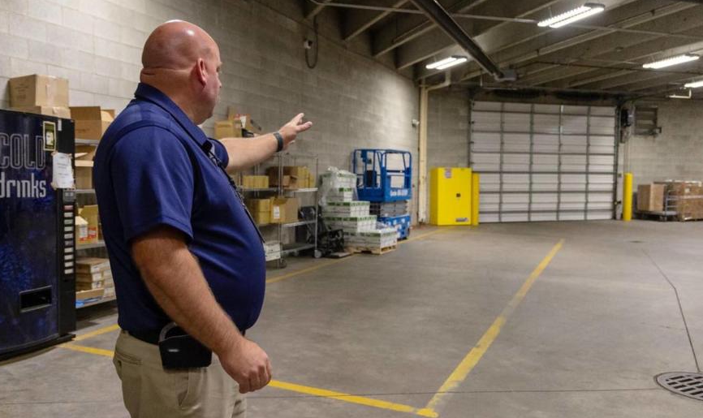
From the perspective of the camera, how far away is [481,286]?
7.87 metres

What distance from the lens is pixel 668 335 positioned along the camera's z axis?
540 cm

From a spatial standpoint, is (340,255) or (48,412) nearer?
(48,412)

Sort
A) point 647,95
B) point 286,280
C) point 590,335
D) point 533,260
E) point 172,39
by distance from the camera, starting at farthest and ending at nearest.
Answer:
point 647,95
point 533,260
point 286,280
point 590,335
point 172,39

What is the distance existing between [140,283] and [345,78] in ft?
40.0

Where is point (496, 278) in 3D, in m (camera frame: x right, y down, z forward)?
(2.36, 1.14, 8.45)

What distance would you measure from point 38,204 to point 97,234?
51.8 inches

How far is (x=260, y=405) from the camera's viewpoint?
3685 millimetres

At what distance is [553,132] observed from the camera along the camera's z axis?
1991cm

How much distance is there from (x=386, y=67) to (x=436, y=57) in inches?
58.1

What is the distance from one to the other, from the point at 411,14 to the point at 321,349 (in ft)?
33.2

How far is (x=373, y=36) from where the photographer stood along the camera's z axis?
14.3 metres

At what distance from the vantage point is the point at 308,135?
11712 mm

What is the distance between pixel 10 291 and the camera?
4.56 metres

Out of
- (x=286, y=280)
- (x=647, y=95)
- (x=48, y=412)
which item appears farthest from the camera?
(x=647, y=95)

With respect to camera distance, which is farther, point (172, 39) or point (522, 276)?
point (522, 276)

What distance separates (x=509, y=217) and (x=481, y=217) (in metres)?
1.16

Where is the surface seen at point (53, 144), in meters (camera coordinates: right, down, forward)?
(-2.80, -0.61, 4.95)

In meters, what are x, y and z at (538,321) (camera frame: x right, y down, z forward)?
(2.15, 1.29, 5.96)

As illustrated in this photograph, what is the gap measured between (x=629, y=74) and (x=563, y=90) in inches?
88.7

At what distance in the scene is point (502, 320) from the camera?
5.99m

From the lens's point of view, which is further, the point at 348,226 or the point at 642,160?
the point at 642,160

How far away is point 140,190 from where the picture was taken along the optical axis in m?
1.31
